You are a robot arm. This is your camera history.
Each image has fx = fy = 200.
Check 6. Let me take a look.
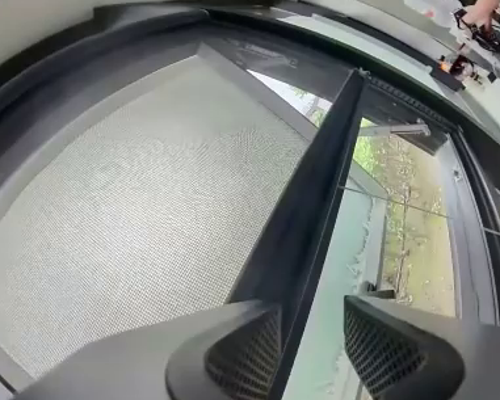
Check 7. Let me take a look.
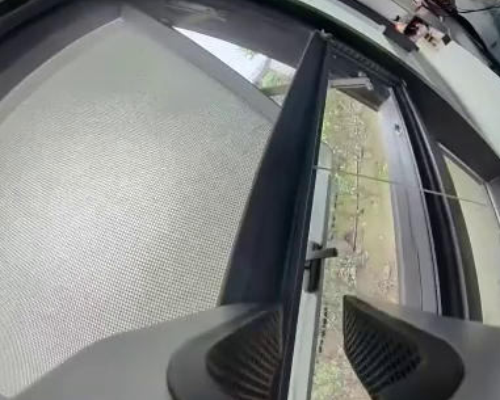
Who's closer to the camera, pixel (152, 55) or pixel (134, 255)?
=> The nearer one is pixel (134, 255).
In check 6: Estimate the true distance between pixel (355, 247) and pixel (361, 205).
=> About 149 millimeters.
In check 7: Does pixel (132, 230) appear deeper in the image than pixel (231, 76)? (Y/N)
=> N
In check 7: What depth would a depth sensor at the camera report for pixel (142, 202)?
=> I'd say 346 millimeters.
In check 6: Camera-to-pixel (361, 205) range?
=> That's 525 millimeters.
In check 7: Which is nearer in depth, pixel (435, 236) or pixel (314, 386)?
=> Pixel (435, 236).
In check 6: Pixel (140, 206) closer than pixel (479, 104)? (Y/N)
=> Y
